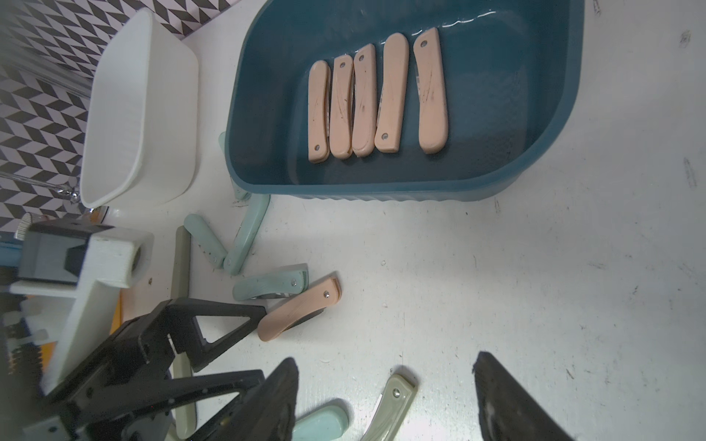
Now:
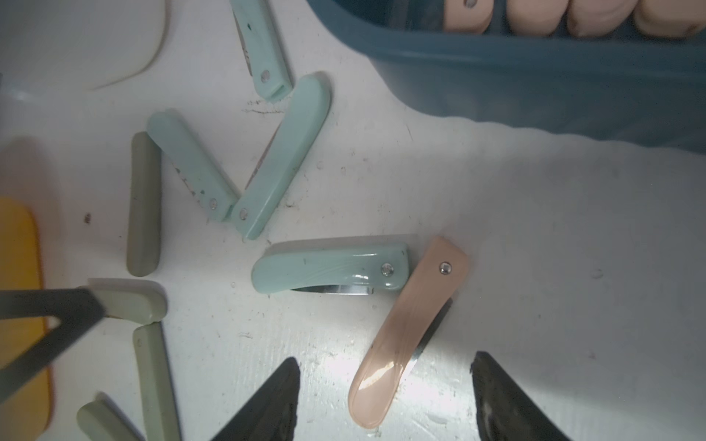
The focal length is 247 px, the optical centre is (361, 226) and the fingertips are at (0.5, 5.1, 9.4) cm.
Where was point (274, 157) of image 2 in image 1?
[243, 229]
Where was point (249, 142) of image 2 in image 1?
[234, 222]
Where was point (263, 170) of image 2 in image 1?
[239, 236]
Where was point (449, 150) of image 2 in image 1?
[322, 214]
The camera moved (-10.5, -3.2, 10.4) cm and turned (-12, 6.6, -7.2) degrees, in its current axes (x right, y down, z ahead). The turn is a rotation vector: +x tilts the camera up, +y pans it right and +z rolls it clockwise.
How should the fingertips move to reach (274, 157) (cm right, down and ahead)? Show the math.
Same point in image 1: (243, 229)
Lens distortion: small
Without the rotation = (243, 229) rotated by (12, -6.6, 7.2) degrees = (206, 157)
Shift in x = 206 - 274 = -68 px
Pixels from centre = 206 - 361 = -155 px
Depth = (focal length * move right - pixels from centre * move ahead) / shift = (247 * (-10.5) - (-155) * 10.4) / (-68) = (-2593.5 - (-1612)) / (-68) = -981.5 / (-68) = 14.4 cm
Right of the camera: about -5.1 cm
Down from the camera: about -3.8 cm
From the fingertips = (right, down, depth) - fingertips = (-5.1, -3.8, 14.4) - (0.5, 5.1, 9.4) = (-5.6, -8.9, 5.0) cm
Between the fingers? no
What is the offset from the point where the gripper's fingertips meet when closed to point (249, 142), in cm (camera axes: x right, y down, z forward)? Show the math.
Same point in image 1: (234, 222)
Lens distortion: small
Without the rotation = (234, 222) rotated by (12, -6.6, 7.2) degrees = (195, 147)
Shift in x = 195 - 249 = -54 px
Pixels from centre = 195 - 361 = -166 px
Depth = (focal length * move right - pixels from centre * move ahead) / shift = (247 * (-10.5) - (-166) * 10.4) / (-54) = (-2593.5 - (-1726.4)) / (-54) = -867.1 / (-54) = 16.1 cm
Right of the camera: about -7.3 cm
Down from the camera: about -5.2 cm
From the fingertips = (right, down, depth) - fingertips = (-7.3, -5.2, 16.1) - (0.5, 5.1, 9.4) = (-7.8, -10.3, 6.7) cm
Between the fingers? no
